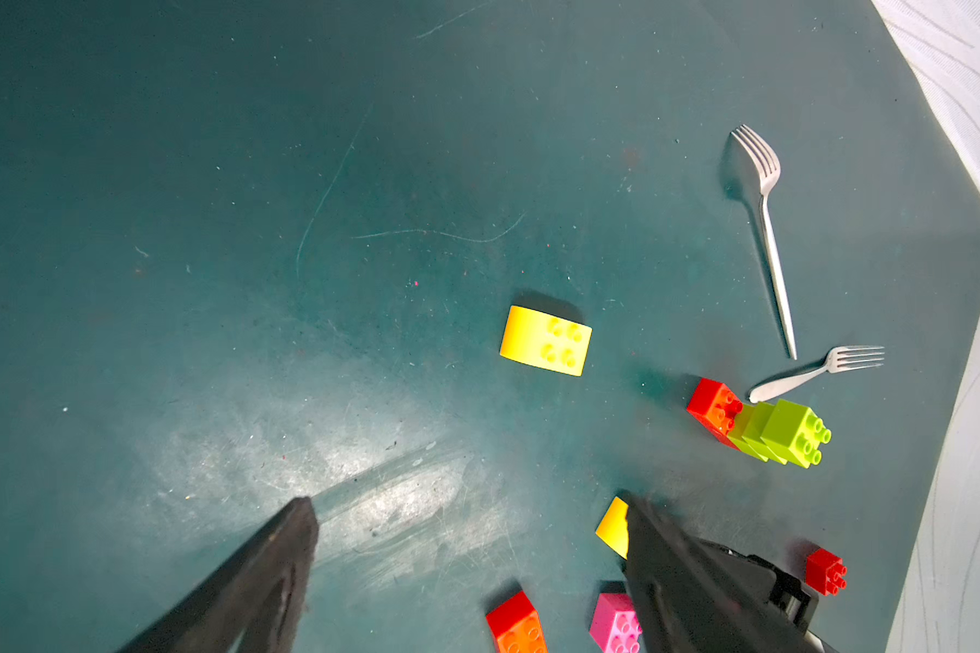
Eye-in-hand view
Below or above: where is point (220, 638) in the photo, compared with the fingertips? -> below
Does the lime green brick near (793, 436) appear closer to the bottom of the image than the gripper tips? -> no
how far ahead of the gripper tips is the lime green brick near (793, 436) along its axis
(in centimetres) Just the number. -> 12.8
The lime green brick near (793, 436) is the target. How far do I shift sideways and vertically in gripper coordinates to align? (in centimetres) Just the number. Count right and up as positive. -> [22.1, -9.6]
